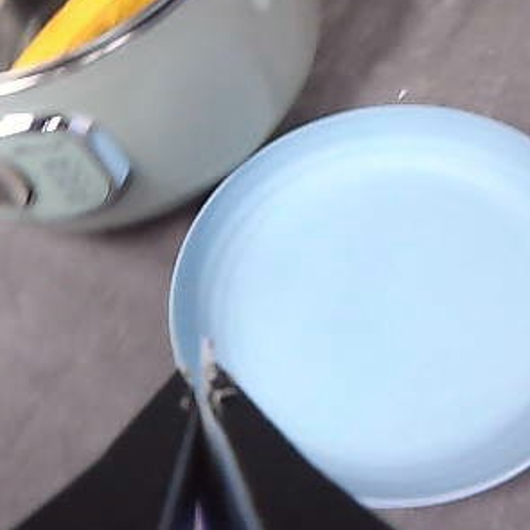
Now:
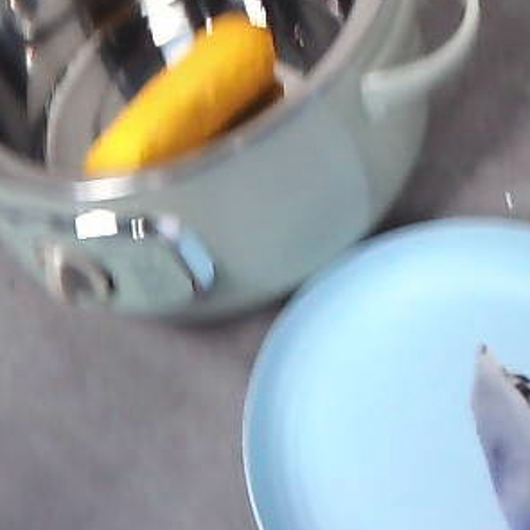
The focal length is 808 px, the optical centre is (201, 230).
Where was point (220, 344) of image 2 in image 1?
[144, 249]
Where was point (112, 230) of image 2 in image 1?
[25, 128]
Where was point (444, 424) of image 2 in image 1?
[355, 287]
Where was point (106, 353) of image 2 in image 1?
[38, 273]
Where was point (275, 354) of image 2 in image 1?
[196, 246]
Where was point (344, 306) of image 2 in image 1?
[257, 197]
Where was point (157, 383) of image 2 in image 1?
[88, 293]
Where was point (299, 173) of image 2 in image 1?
[197, 56]
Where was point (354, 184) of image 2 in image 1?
[253, 72]
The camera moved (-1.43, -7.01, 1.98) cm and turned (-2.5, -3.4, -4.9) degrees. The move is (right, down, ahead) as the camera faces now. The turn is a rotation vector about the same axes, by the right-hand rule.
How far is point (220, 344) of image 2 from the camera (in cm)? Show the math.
Match in image 1: (144, 249)
Lens distortion: small
Corrected for the turn = (144, 249) rotated by (2.5, 3.4, 4.9) degrees = (192, 211)
Disparity in y = 211 - 344 = -133 px
Pixels from centre = 211 - 230 = -19 px
Depth = (focal length · move down - pixels from centre · move ahead) / disparity = (808 · (-7.01) - (-19) · 1.98) / (-133) = (-5664.08 - (-37.62)) / (-133) = -5626.46 / (-133) = 42.3 cm
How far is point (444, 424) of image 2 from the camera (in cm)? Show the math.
Match in image 1: (355, 287)
Lens distortion: small
Corrected for the turn = (355, 287) rotated by (2.5, 3.4, 4.9) degrees = (401, 267)
Disparity in y = 267 - 424 = -157 px
Pixels from centre = 267 - 230 = 37 px
Depth = (focal length · move down - pixels from centre · move ahead) / disparity = (808 · (-7.01) - 37 · 1.98) / (-157) = (-5664.08 - 73.26) / (-157) = -5737.34 / (-157) = 36.5 cm
